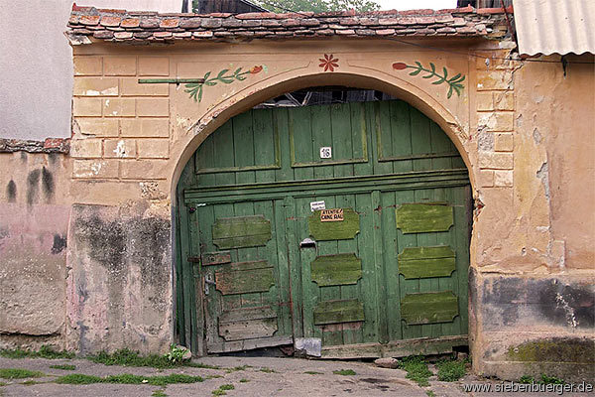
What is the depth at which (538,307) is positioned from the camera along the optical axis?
5.98 metres

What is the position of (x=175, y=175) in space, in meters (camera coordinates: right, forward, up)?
(-1.23, 6.18, 0.23)

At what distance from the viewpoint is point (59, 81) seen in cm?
938

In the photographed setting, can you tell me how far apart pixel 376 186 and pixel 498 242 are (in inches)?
54.6

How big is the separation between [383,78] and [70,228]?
11.3ft

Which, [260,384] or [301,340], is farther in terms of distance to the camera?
[301,340]

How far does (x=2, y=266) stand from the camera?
6059 mm

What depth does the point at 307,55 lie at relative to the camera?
6.12 m

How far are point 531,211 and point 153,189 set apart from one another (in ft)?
12.2

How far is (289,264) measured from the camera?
21.9 ft

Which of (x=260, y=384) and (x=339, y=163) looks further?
(x=339, y=163)

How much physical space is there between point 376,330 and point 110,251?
9.54ft

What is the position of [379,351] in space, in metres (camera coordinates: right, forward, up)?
(0.88, 6.63, -1.65)

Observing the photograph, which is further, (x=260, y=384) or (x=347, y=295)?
(x=347, y=295)

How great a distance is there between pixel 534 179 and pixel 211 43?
3.43 m

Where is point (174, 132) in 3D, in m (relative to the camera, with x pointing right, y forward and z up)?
(-1.23, 6.11, 0.66)

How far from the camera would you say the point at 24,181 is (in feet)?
19.9

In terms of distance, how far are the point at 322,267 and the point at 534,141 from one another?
250cm

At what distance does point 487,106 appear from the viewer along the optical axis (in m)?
6.09

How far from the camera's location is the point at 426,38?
5977mm

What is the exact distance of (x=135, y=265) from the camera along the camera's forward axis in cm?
606
